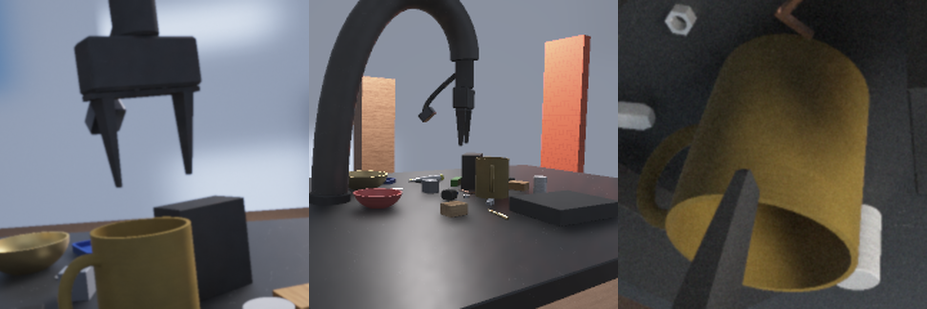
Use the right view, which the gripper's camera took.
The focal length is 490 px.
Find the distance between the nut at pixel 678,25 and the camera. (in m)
0.241
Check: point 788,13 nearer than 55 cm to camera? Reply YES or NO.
YES
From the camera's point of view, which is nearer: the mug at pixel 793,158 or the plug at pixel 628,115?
mug
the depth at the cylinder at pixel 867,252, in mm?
312
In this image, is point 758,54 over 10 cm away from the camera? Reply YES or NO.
YES
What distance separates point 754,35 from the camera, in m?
0.240
